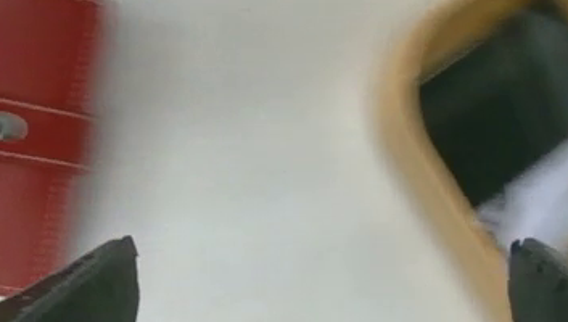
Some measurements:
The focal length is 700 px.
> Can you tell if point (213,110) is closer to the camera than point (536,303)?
no
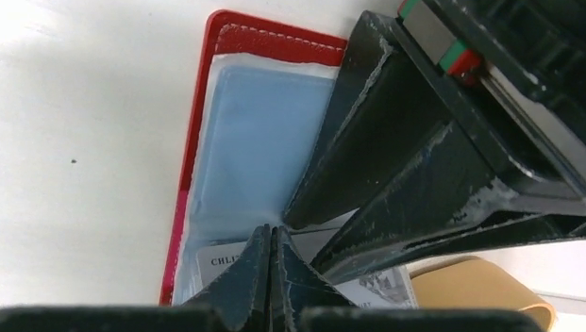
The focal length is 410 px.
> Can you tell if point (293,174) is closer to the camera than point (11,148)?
no
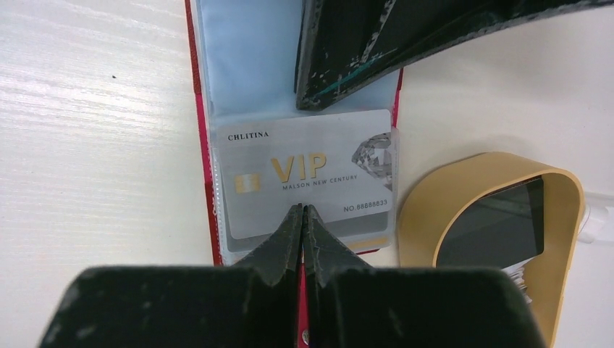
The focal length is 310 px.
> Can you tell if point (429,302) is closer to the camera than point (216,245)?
yes
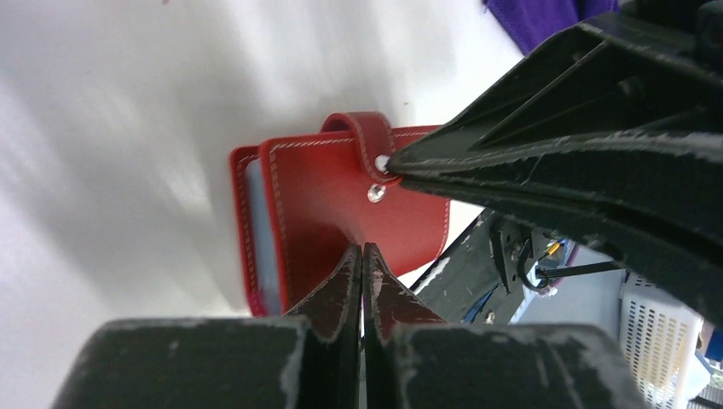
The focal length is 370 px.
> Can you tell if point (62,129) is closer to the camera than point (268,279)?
yes
